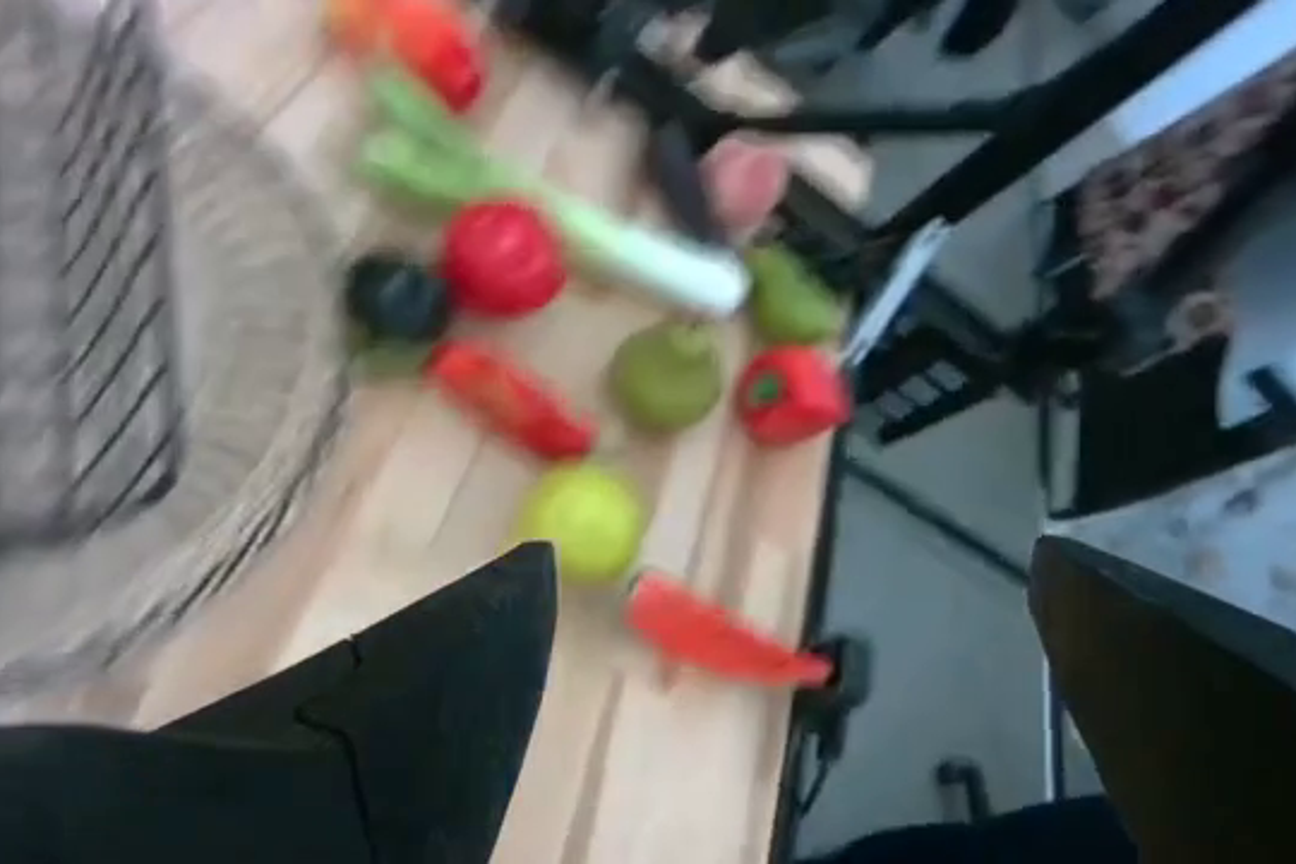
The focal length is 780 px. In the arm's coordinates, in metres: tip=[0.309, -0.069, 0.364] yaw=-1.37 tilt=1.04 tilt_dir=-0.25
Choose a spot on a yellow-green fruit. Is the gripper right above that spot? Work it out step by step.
Yellow-green fruit: pixel (584, 512)
Going straight down, the gripper lands at: (280, 798)
Error right in the image ≈ 0.106 m
Error up in the image ≈ 0.152 m
Image right, in the arm's axes = (cos(yaw), sin(yaw)) = (cos(-1.37), sin(-1.37)) = (0.199, -0.980)
Image up, in the arm's axes = (-sin(yaw), cos(yaw)) = (0.980, 0.199)
Move = error right · image right + error up · image up = 0.106 · (0.199, -0.980) + 0.152 · (0.980, 0.199) = (0.170, -0.074) m
Goal = tip + move = (0.309, -0.069) + (0.170, -0.074) = (0.479, -0.143) m
Length of the move = √(0.170² + (-0.074)²) = 0.185 m
Lined up (within 0.02 m)? 0.185 ≥ 0.02, so no
